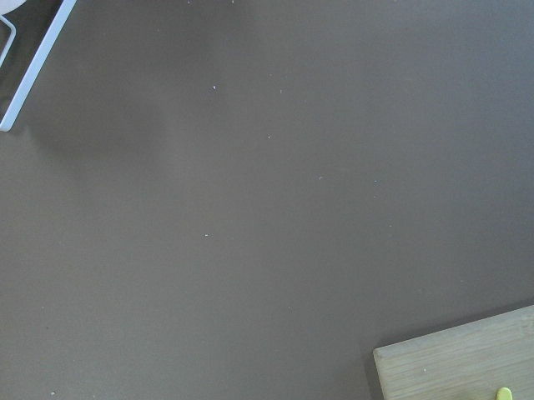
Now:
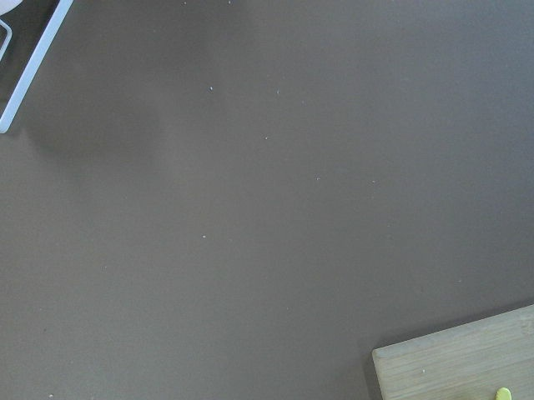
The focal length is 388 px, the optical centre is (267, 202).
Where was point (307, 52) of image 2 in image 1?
[309, 52]
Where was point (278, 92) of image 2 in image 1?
[280, 91]
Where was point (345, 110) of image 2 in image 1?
[347, 110]
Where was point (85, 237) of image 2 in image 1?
[87, 236]
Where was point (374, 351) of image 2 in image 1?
[375, 350]
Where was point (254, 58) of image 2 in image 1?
[256, 58]
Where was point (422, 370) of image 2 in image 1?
[423, 369]
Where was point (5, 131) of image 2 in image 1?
[8, 129]
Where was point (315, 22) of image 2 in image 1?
[318, 22]
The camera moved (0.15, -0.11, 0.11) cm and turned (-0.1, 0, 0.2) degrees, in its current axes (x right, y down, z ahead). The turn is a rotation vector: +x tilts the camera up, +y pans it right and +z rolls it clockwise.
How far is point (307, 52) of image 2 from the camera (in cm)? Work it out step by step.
Same point in image 1: (309, 52)
Lens distortion: small
Without the rotation = (309, 52) rotated by (0.1, 0, -0.2) degrees = (309, 51)
Shift in x = 309 − 307 = 2 px, too small to triangulate
Estimated depth ≈ 34.9 cm
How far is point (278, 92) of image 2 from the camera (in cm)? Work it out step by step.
Same point in image 1: (280, 91)
Lens distortion: small
Without the rotation = (280, 91) rotated by (0.1, 0, -0.2) degrees = (280, 90)
Shift in x = 280 − 278 = 2 px, too small to triangulate
Estimated depth ≈ 35.0 cm
